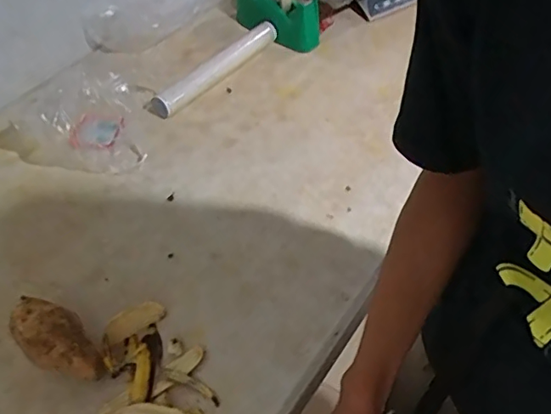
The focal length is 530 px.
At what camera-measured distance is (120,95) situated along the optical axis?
0.885 meters

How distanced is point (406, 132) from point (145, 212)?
0.455 meters

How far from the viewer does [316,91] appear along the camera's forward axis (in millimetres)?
980

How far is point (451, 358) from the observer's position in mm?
510

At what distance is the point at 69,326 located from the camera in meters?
0.609

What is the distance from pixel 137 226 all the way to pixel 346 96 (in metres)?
0.448

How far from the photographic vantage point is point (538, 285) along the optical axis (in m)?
0.375

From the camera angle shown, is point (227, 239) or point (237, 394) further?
point (227, 239)

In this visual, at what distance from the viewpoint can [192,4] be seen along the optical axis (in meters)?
1.095

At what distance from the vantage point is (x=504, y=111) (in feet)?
1.468

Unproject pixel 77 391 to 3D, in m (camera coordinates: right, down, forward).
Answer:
(-0.232, 0.216, 0.612)

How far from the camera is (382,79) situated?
0.975 metres

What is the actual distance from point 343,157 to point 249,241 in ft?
0.718

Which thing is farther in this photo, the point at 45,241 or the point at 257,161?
the point at 257,161

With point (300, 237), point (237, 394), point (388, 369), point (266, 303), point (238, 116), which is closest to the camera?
point (388, 369)

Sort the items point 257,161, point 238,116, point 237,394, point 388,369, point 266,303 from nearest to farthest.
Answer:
point 388,369, point 237,394, point 266,303, point 257,161, point 238,116

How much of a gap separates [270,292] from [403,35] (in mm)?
642

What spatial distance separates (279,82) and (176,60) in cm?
21.2

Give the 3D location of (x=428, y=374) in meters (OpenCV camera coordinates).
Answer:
(0.176, 0.193, 0.604)

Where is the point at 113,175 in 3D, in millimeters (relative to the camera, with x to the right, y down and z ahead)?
(-257, -50, 832)

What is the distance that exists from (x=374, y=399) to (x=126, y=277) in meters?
0.388

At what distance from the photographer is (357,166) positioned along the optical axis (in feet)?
2.738

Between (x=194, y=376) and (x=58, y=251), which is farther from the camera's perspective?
(x=58, y=251)
